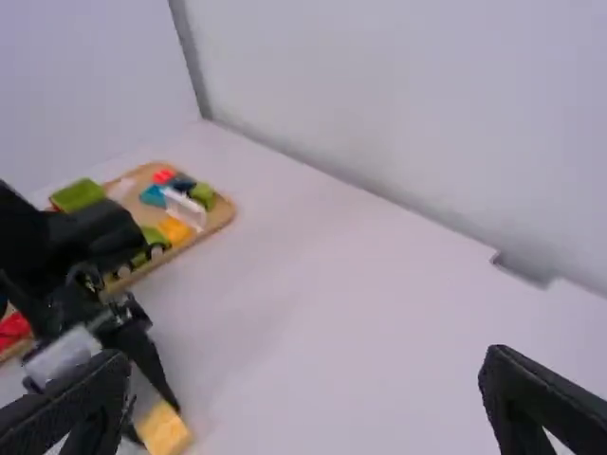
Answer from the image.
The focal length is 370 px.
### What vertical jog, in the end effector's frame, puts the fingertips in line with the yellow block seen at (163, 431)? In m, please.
The up/down move of the end effector in its own frame that lines it up with the yellow block seen at (163, 431) is 0.221 metres down.

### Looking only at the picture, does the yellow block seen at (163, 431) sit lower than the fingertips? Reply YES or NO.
YES.

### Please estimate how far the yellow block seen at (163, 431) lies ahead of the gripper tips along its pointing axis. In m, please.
Depth-wise, along the approach, the yellow block seen at (163, 431) lies in front of the fingers by 0.140 metres.

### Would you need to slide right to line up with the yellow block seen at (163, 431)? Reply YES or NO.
NO

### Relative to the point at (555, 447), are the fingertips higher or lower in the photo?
In the photo, the fingertips appear higher than the point at (555, 447).

